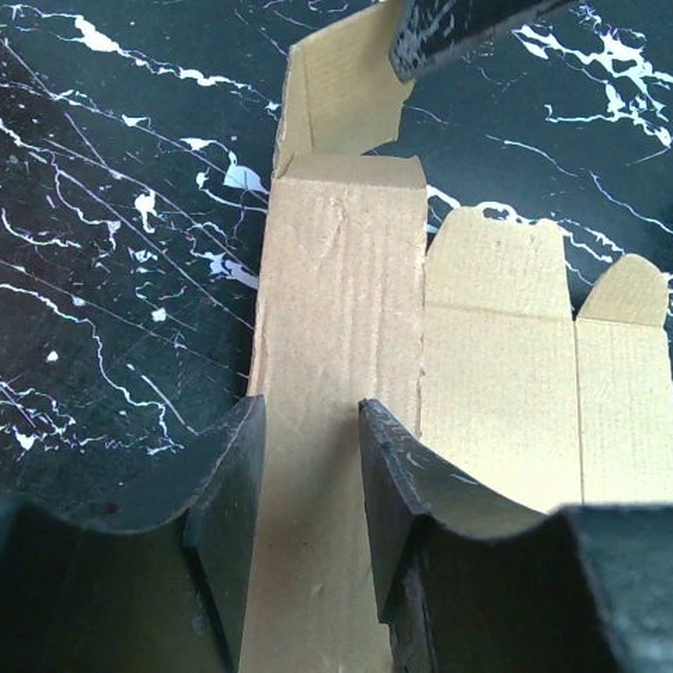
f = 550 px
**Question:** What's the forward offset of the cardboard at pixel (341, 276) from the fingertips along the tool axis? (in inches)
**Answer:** about 1.5 inches

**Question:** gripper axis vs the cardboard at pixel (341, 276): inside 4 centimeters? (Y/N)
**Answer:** Y

